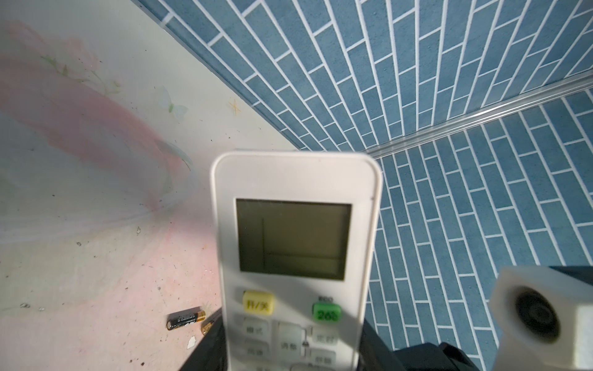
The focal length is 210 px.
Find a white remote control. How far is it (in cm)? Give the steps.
Pixel: (295, 204)
Endpoints: (219, 261), (371, 261)
Span in pixels = 371 − 219 = 152 px
True span ≈ 5.3 cm
Depth = focal length × true span ÷ span in pixels = 210 × 5.3 ÷ 152 = 7.3 cm
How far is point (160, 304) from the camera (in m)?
0.228
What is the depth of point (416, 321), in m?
0.615
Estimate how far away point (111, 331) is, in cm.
18.9
